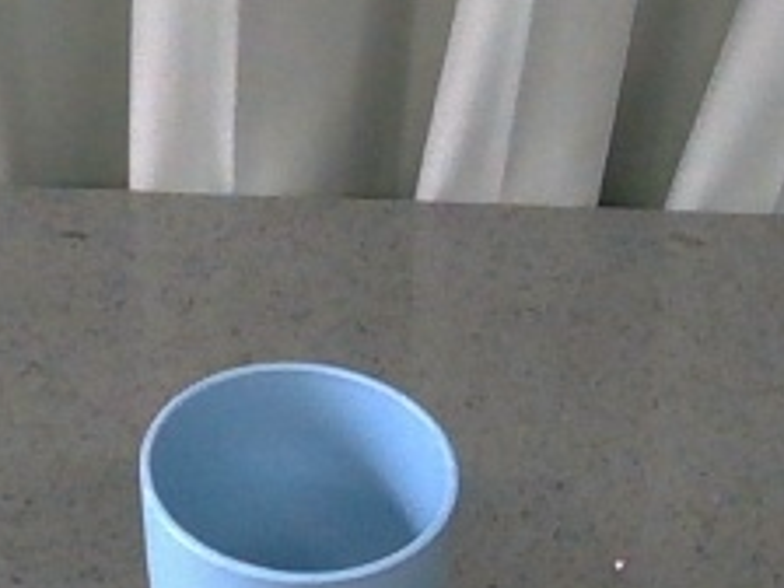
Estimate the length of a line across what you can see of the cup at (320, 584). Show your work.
Physical size ~ 7.0 cm
Edges: (152, 584), (439, 584)
Size in the image = 439 - 152 = 287 px
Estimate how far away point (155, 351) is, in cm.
56.3
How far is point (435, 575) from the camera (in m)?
0.346
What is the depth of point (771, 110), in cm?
63.9
